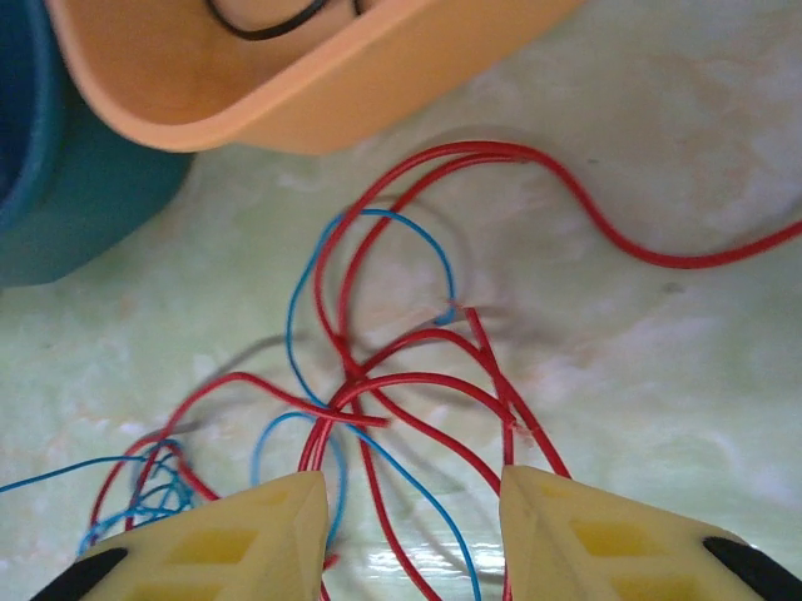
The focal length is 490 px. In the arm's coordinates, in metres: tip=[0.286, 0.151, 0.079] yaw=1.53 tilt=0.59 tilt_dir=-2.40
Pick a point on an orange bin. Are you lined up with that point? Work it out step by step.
Orange bin: at (157, 68)
Where the gripper would land: (501, 413)
Error right in the image ≈ -0.092 m
Error up in the image ≈ 0.108 m
Image right, in the arm's axes = (cos(yaw), sin(yaw)) = (cos(1.53), sin(1.53)) = (0.041, 0.999)
Image up, in the arm's axes = (-sin(yaw), cos(yaw)) = (-0.999, 0.041)
Move = error right * image right + error up * image up = -0.092 * (0.041, 0.999) + 0.108 * (-0.999, 0.041) = (-0.112, -0.087) m
New position = tip + move = (0.286, 0.151) + (-0.112, -0.087) = (0.174, 0.064) m
Length of the move = sqrt((-0.112)^2 + (-0.087)^2) = 0.142 m
Lined up (within 0.02 m)? 0.142 >= 0.02, so no
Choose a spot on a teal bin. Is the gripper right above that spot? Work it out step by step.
Teal bin: at (79, 187)
Where the gripper would land: (501, 413)
Error right in the image ≈ -0.125 m
Error up in the image ≈ 0.075 m
Image right, in the arm's axes = (cos(yaw), sin(yaw)) = (cos(1.53), sin(1.53)) = (0.041, 0.999)
Image up, in the arm's axes = (-sin(yaw), cos(yaw)) = (-0.999, 0.041)
Move = error right * image right + error up * image up = -0.125 * (0.041, 0.999) + 0.075 * (-0.999, 0.041) = (-0.080, -0.122) m
New position = tip + move = (0.286, 0.151) + (-0.080, -0.122) = (0.206, 0.029) m
Length of the move = sqrt((-0.080)^2 + (-0.122)^2) = 0.146 m
Lined up (within 0.02 m)? 0.146 >= 0.02, so no
